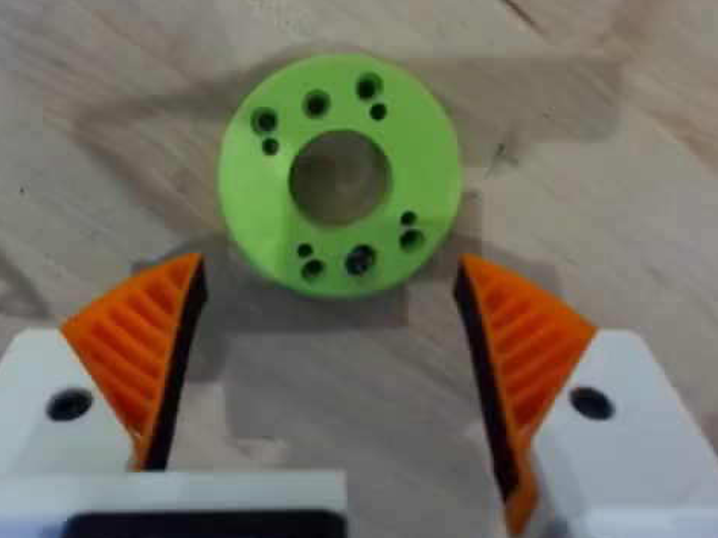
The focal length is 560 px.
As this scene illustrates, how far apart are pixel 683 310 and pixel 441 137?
13.8cm

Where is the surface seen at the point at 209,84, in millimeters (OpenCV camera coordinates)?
(-56, -70, 206)

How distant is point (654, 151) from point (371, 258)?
124 millimetres

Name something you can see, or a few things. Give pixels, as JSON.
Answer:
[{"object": "lime-green ring", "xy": [339, 171]}]

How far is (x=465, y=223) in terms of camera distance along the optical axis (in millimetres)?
231

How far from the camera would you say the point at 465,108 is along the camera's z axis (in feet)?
0.721

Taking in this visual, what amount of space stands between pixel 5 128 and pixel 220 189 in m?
0.087

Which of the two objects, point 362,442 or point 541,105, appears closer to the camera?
point 541,105

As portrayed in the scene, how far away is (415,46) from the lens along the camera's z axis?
212 mm

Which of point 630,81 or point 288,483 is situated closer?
point 288,483

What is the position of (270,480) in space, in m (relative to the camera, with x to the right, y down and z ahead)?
(-0.020, 0.046, 0.122)

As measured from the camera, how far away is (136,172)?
210mm

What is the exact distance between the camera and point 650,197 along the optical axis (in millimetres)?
238

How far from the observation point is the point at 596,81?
22.4 centimetres

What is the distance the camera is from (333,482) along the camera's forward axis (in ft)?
0.400

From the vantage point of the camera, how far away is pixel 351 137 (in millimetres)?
215

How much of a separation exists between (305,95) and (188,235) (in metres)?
0.073

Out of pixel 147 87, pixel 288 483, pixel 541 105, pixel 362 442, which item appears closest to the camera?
pixel 288 483
